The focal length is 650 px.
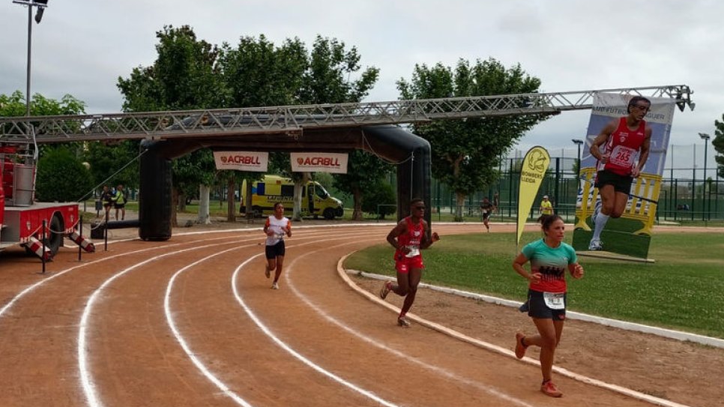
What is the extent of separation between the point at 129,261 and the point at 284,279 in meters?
5.42

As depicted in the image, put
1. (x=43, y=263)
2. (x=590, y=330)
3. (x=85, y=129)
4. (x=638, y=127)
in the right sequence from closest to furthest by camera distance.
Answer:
(x=590, y=330) < (x=43, y=263) < (x=638, y=127) < (x=85, y=129)

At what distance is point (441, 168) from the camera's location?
48.5 meters

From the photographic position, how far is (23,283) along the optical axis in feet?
46.3

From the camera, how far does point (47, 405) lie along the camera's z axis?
6284 mm

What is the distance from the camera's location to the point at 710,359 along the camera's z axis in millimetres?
9177

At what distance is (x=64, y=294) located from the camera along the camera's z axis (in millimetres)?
12885

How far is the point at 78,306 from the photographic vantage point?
11.6m

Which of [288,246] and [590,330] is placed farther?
[288,246]

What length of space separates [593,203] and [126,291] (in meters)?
15.1

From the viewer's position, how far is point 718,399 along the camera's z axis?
7.35 m

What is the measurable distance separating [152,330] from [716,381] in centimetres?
770

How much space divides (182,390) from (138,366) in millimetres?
1182

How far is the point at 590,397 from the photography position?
24.0ft

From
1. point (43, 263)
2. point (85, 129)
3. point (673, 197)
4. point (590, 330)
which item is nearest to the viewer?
point (590, 330)

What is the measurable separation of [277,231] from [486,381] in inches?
295

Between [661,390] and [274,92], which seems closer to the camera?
[661,390]

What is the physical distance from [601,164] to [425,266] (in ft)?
19.6

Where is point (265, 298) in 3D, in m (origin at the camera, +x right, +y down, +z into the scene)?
(-1.98, 1.95, 13.32)

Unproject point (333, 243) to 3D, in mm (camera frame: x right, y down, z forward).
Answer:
(-1224, 1747, 28142)

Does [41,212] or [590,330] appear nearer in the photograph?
[590,330]

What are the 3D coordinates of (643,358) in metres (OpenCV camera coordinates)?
(3.84, 2.12, 9.13)

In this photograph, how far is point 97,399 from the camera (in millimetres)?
6520
